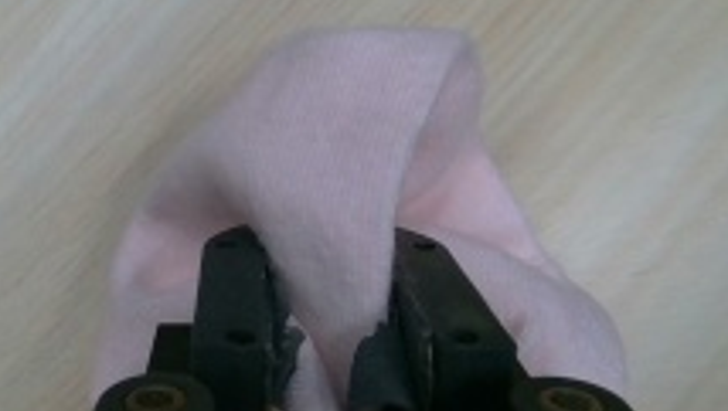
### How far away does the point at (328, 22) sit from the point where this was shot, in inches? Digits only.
5

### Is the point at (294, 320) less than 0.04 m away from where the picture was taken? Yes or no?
No

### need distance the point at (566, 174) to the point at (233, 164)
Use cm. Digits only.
7

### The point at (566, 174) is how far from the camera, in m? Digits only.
0.14

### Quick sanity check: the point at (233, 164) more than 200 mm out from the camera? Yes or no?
No

